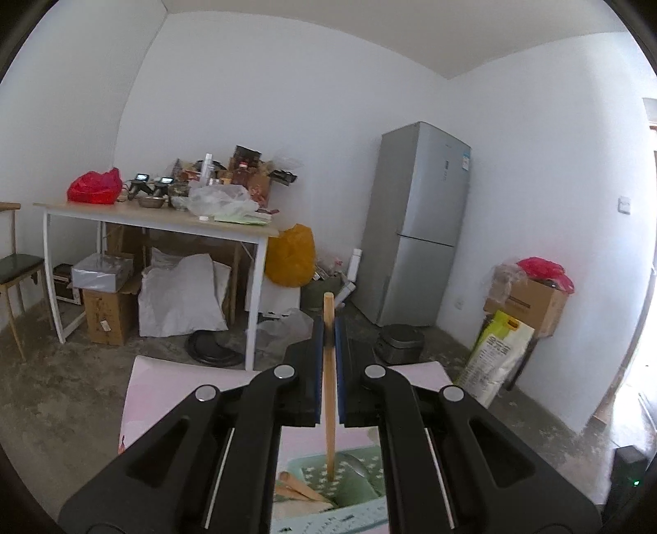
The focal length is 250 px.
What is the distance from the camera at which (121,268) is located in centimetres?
92.9

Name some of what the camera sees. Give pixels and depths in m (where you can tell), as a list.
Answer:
- basket (360,490)
- chopstick (328,369)
- pink table (164,393): 0.327 m

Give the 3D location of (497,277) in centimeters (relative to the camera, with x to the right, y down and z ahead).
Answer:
(97.7, 9.5, 123.3)

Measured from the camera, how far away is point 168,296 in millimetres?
1155

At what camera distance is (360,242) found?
2.249m

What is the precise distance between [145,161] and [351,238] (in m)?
1.962

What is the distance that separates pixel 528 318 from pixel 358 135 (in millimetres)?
1925

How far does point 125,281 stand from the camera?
0.974m

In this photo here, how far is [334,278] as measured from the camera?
6.549 ft

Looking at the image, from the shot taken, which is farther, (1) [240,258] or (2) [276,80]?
(2) [276,80]

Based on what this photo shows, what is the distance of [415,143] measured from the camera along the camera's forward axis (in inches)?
63.34

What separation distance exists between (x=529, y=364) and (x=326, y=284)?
160.4 centimetres

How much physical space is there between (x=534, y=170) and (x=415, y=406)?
76.81 inches

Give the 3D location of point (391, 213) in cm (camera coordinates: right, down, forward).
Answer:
(46.5, -36.7, 186.5)

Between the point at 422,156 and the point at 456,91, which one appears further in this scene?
the point at 456,91

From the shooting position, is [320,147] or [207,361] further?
[320,147]

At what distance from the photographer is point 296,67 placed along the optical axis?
5.723ft

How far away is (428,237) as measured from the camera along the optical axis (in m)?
1.793
